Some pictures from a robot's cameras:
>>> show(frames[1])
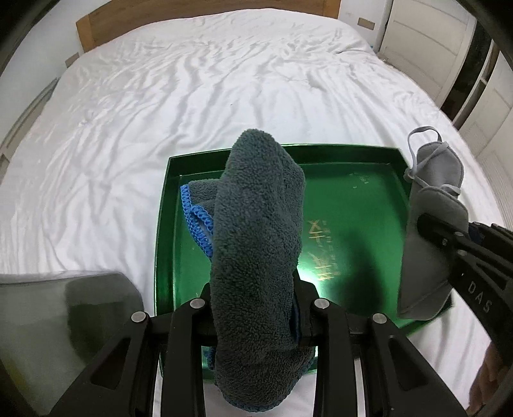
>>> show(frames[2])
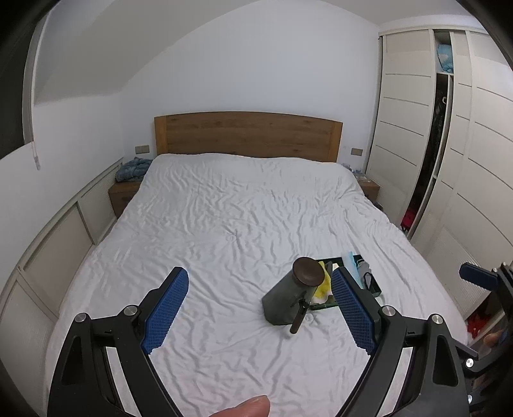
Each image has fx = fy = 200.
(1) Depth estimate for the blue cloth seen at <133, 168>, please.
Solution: 157.5 cm
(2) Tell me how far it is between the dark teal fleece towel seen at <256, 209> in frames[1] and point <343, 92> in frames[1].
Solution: 39.0 cm
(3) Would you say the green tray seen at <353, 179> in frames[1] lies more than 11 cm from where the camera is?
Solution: yes
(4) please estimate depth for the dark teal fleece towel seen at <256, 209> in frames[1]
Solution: 7.3 cm
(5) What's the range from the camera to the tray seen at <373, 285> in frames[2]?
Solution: 64.8 cm
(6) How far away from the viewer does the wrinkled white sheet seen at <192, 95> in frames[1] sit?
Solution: 28.7 cm
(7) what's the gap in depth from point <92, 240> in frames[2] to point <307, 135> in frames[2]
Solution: 51.6 cm
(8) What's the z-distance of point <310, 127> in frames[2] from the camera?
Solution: 173.0 cm
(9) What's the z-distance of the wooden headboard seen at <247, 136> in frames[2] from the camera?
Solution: 172.7 cm
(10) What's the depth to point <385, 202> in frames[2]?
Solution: 179.0 cm
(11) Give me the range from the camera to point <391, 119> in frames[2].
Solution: 152.6 cm
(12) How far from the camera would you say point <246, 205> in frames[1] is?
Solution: 7.2 cm
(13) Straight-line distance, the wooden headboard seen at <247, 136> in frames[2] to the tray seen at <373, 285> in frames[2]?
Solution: 157.8 cm
